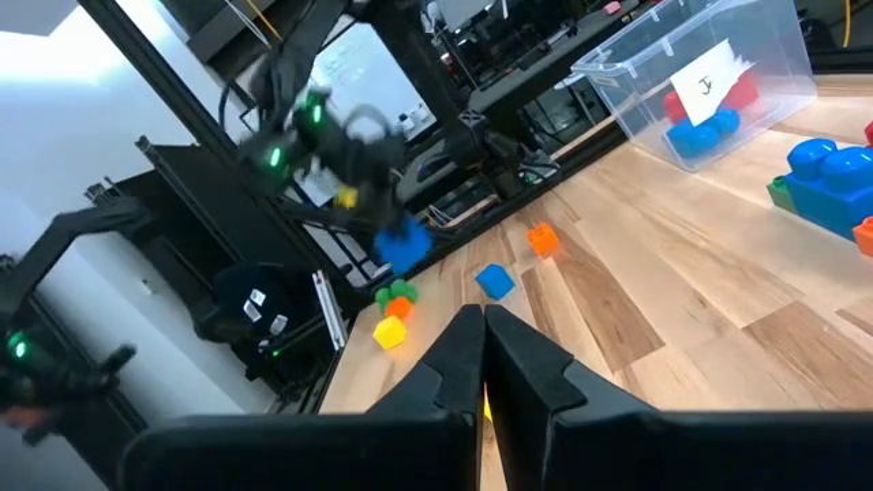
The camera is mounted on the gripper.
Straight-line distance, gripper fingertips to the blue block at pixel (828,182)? Right now, the blue block at pixel (828,182) is 313mm from the gripper tips.
